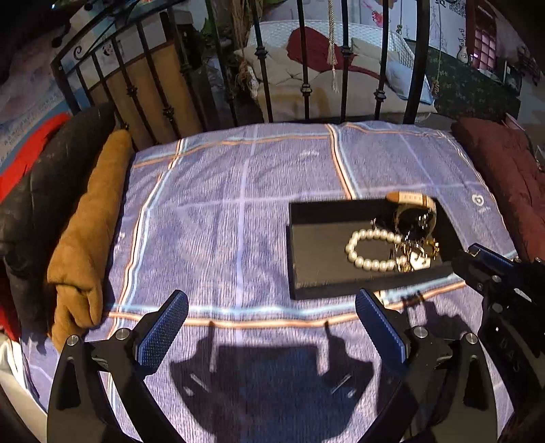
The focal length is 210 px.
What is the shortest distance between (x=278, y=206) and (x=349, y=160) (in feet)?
0.493

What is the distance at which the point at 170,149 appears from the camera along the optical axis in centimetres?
38.6

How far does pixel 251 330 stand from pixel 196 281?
0.076 meters

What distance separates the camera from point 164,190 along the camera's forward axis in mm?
311

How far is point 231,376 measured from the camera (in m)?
0.151

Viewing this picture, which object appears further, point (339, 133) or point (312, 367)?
point (339, 133)

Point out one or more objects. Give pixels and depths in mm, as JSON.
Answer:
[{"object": "black tray", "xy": [300, 252], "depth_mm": 230}, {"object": "bedspread", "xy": [221, 211], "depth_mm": 270}]

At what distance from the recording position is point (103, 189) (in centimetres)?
25.4

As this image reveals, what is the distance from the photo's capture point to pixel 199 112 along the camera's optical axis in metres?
0.578

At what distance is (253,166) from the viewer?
0.318 metres

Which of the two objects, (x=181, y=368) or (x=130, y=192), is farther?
(x=130, y=192)

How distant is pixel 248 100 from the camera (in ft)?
3.421

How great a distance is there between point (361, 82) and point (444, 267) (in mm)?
1227

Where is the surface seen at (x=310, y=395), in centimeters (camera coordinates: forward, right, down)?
(13.6, 3.3, 14.2)

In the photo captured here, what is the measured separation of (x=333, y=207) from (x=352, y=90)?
105.0 centimetres

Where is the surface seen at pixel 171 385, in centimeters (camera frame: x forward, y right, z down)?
(14.2, -9.7, 15.0)

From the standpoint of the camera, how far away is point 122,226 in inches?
11.14
